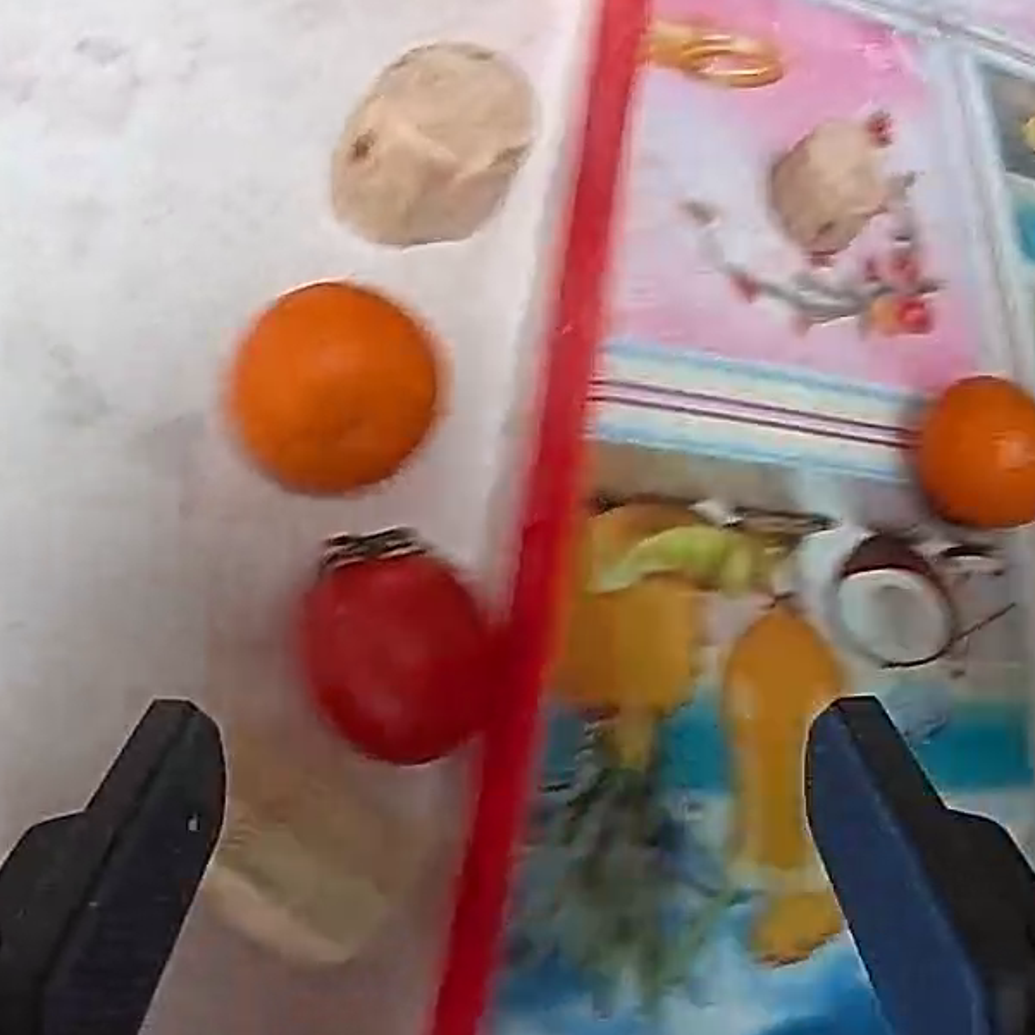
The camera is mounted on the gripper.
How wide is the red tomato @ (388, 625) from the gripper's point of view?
Around 2.9cm.
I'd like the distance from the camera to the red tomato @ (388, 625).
Around 15.8cm.
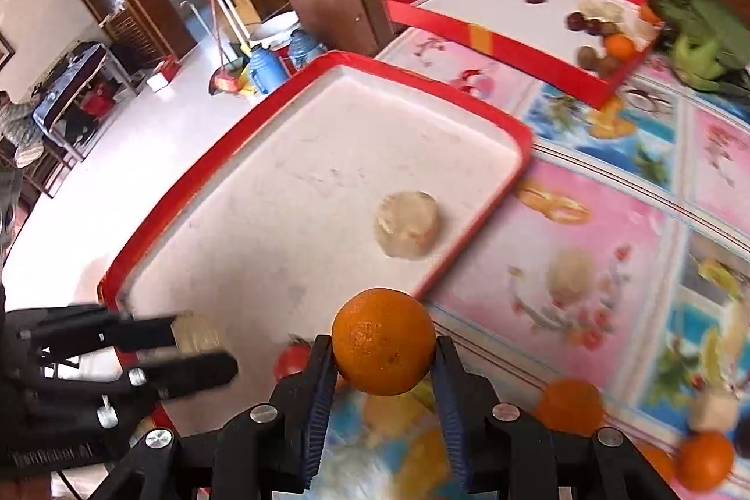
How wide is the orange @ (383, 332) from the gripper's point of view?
Around 3.2cm.
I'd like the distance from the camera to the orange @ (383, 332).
Around 10.6cm.
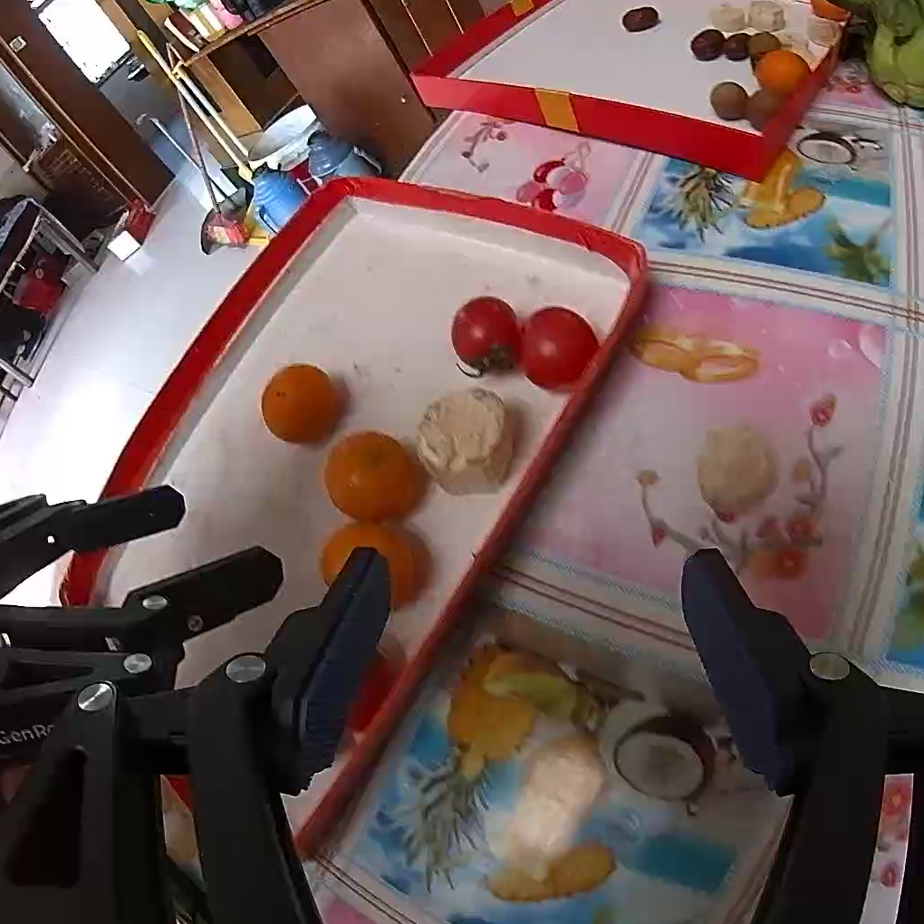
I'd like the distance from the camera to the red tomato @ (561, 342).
Around 20.7cm.
